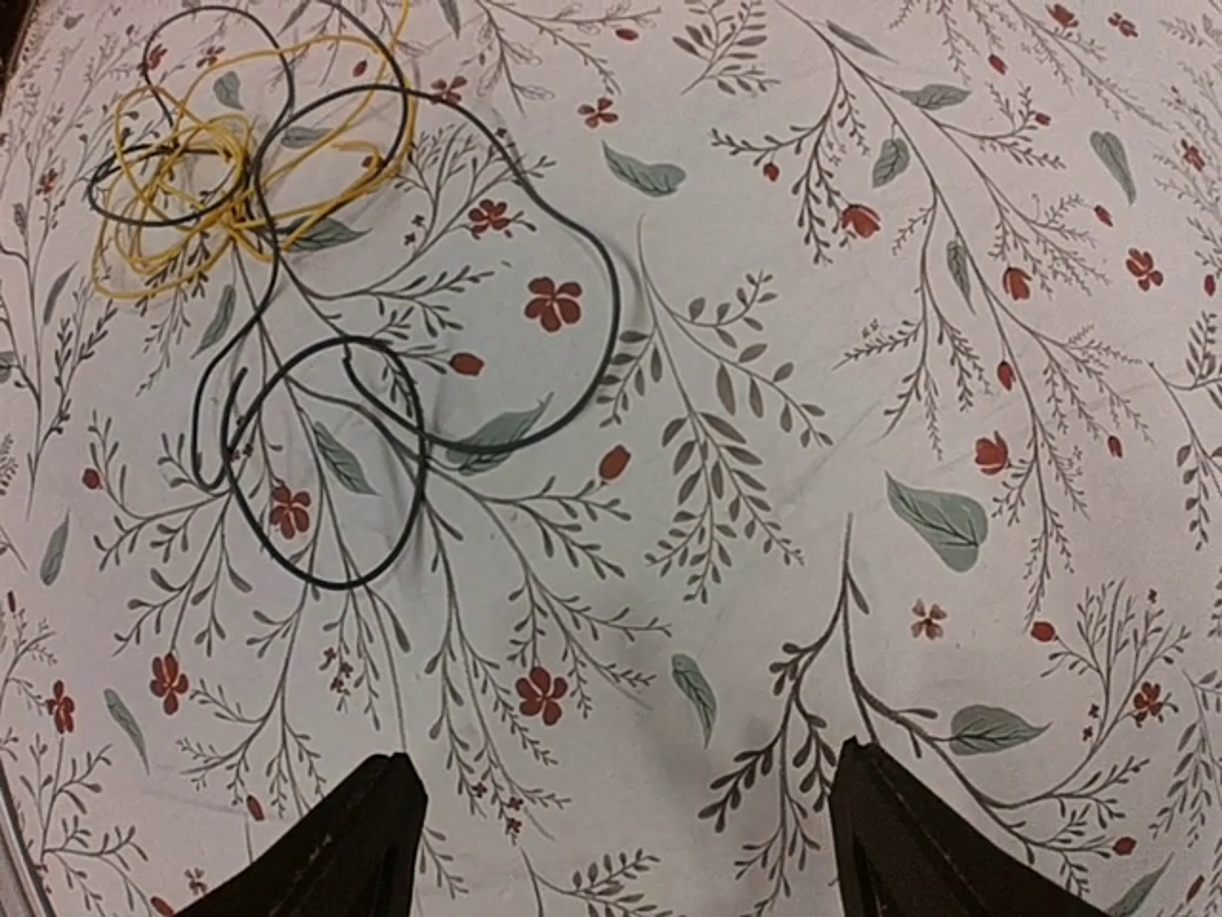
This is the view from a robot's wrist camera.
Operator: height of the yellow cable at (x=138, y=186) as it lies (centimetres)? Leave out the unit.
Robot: 1.8
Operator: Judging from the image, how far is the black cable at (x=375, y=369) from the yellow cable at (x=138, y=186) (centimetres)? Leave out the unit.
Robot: 15.4
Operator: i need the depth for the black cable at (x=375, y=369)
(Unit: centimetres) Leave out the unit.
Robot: 17.7
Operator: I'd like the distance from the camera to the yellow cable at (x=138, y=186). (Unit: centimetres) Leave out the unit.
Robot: 20.1
